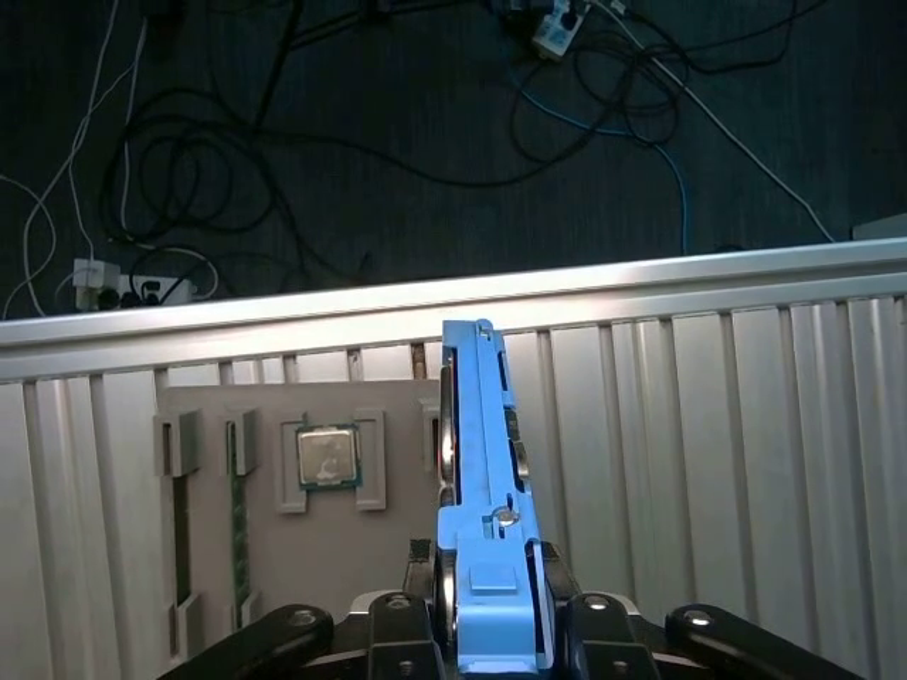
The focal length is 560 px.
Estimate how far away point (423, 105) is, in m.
1.179
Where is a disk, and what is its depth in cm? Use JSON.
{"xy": [478, 468], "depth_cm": 15.5}
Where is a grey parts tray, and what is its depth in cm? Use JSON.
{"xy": [326, 553], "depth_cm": 34.1}
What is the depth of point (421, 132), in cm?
118.0
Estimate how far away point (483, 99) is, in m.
1.185
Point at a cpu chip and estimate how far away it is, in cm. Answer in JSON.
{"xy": [326, 458], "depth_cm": 33.0}
